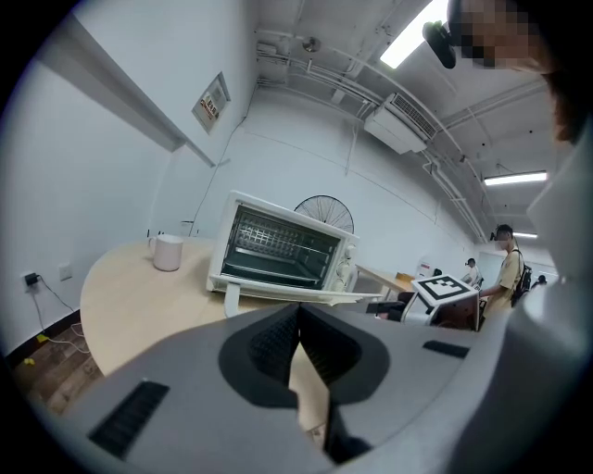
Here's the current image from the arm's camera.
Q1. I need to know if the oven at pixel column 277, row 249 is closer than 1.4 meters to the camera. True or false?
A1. True

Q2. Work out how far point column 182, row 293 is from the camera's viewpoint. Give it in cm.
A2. 27

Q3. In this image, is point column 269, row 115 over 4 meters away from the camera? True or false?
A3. False

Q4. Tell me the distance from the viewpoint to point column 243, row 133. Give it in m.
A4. 1.60

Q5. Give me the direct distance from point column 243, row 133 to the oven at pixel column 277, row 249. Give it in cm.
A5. 189

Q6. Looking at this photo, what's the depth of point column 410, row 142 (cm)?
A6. 151

